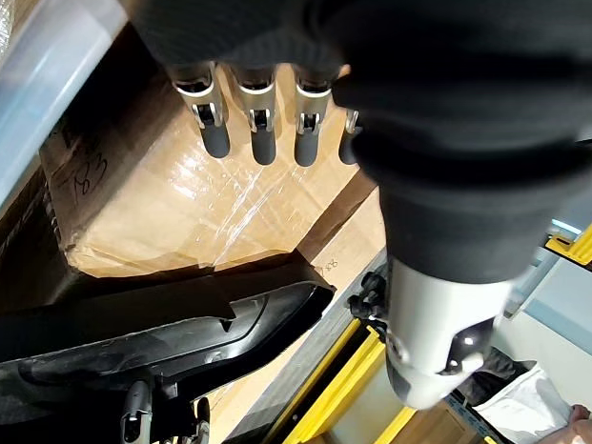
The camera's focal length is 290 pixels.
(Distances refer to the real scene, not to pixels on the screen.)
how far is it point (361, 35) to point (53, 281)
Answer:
~227 millimeters
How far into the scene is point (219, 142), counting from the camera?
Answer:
~146 millimeters
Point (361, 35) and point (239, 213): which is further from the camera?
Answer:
Point (239, 213)
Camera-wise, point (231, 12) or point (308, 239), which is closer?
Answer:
Point (231, 12)
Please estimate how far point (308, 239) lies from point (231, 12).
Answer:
~284 millimeters
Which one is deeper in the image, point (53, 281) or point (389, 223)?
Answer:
Point (53, 281)
